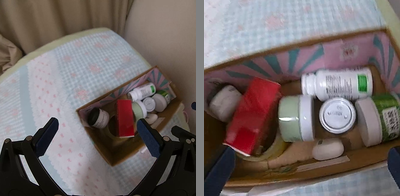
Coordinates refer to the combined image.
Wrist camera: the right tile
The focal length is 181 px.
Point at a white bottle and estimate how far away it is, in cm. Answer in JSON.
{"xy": [339, 83], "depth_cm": 25.7}
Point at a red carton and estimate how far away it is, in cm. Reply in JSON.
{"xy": [254, 112], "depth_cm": 21.8}
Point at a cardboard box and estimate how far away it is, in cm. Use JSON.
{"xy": [210, 130], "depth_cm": 26.0}
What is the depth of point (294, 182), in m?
0.178
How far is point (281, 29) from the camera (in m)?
0.375
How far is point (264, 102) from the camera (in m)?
0.222
